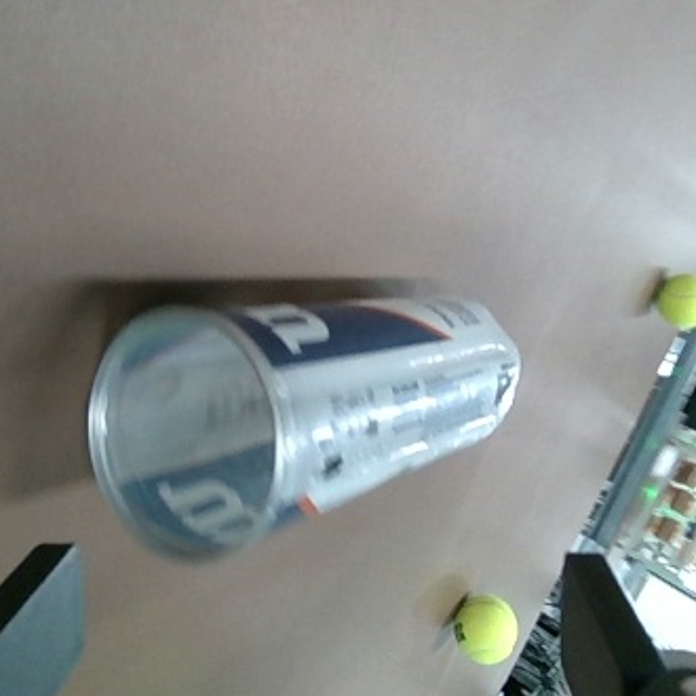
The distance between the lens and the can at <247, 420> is 24 cm.
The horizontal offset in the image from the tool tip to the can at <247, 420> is 3 cm to the left.
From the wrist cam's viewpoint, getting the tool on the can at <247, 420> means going up.
